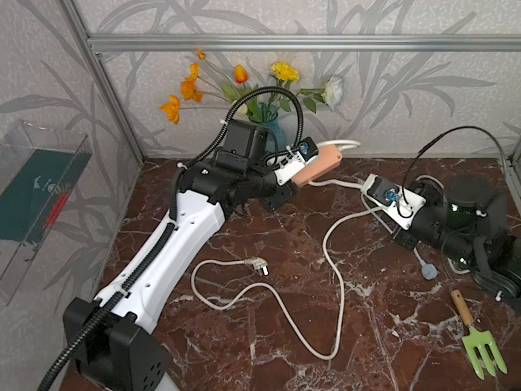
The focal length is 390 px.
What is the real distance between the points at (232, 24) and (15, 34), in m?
0.434
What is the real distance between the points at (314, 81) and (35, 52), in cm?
63.3
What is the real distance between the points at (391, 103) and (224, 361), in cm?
79.9
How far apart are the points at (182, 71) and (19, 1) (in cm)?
36.2
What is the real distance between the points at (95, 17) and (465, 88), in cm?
95.6
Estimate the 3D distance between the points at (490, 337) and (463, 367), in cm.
9.5
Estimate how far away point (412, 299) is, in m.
0.940
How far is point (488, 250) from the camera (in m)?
0.477
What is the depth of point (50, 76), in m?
0.860
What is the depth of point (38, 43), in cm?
82.2
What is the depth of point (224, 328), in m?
0.889
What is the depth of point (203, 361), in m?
0.846
